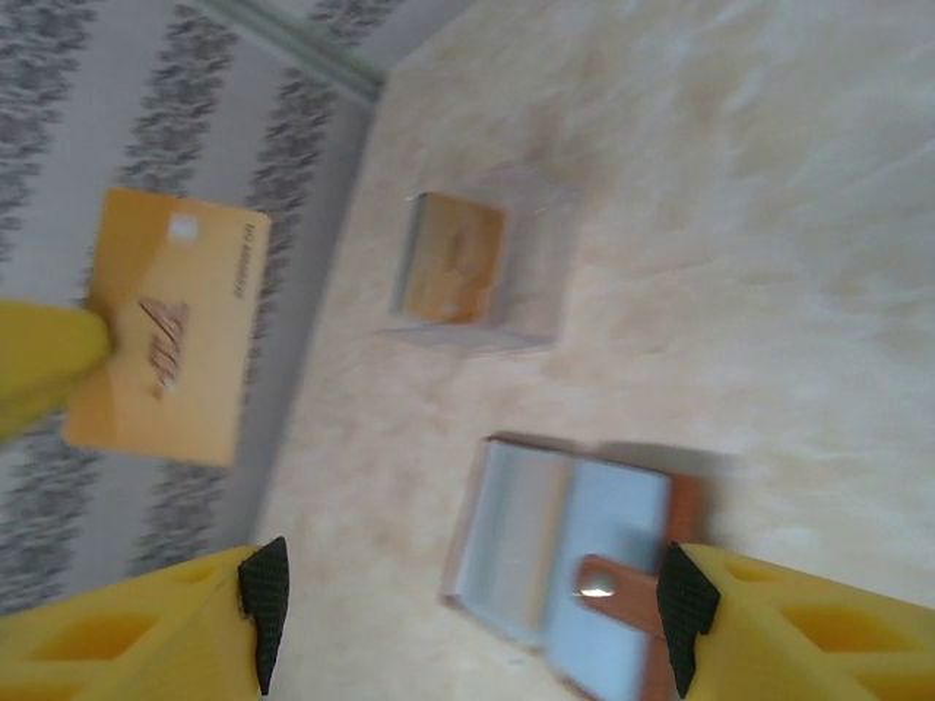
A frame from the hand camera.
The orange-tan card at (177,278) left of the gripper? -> yes
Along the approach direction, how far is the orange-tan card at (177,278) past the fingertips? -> 11.4 centimetres
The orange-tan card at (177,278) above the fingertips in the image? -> yes
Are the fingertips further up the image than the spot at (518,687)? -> yes
